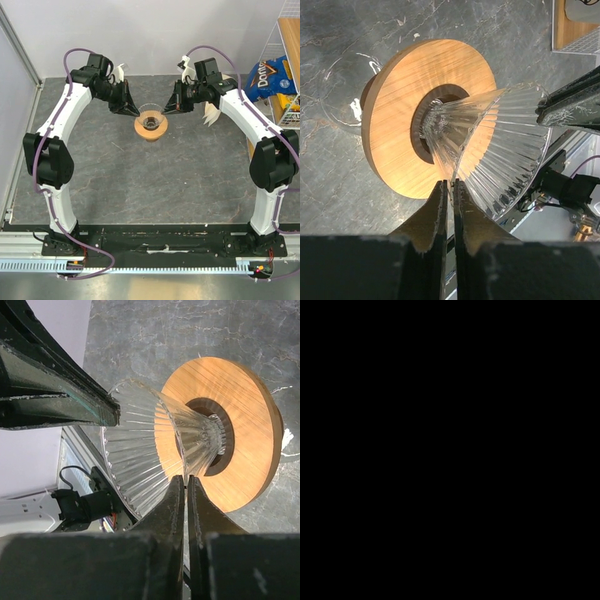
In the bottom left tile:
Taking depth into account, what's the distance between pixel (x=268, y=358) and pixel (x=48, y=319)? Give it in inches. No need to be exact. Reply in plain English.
Somewhere around 21 inches.
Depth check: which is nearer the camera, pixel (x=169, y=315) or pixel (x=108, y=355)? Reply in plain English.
Pixel (x=169, y=315) is nearer.
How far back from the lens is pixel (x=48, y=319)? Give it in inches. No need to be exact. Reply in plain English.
It's roughly 25 inches from the lens.
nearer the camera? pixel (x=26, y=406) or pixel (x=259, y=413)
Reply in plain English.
Going with pixel (x=259, y=413).
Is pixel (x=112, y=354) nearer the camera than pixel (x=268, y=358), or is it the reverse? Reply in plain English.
That would be pixel (x=268, y=358).
